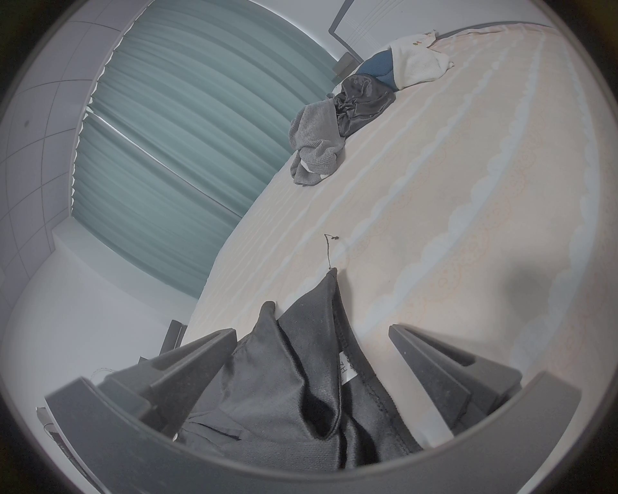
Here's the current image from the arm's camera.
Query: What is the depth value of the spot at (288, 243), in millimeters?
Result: Depth: 277 mm.
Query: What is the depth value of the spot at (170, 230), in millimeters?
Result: Depth: 1524 mm.
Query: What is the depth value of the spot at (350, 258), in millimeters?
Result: Depth: 150 mm.
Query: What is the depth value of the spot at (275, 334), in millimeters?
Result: Depth: 152 mm.
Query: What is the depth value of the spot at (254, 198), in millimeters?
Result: Depth: 1531 mm.
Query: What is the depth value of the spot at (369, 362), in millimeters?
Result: Depth: 89 mm.
